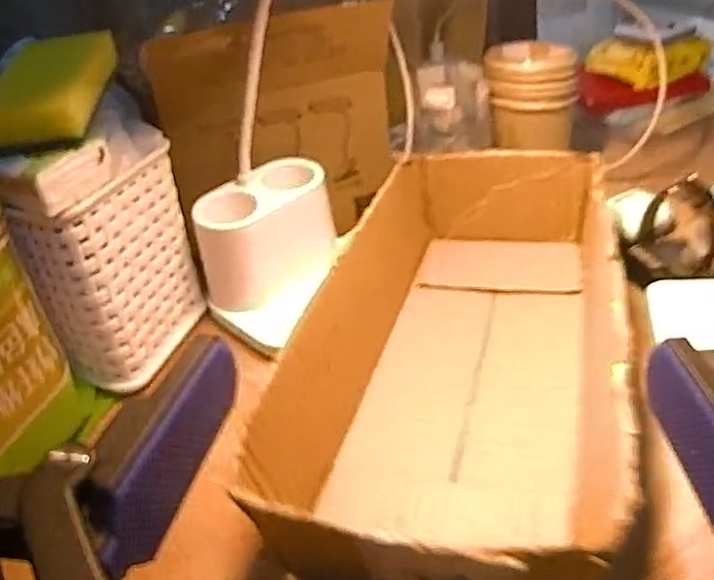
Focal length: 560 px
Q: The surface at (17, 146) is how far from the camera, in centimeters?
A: About 22.9 centimeters.
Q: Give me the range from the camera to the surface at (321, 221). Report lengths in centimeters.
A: It's 35.2 centimeters away.
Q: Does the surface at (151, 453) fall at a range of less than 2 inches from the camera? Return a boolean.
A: false
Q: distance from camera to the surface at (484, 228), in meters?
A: Approximately 0.365 meters.
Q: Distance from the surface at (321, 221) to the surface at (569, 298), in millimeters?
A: Roughly 161 millimeters.
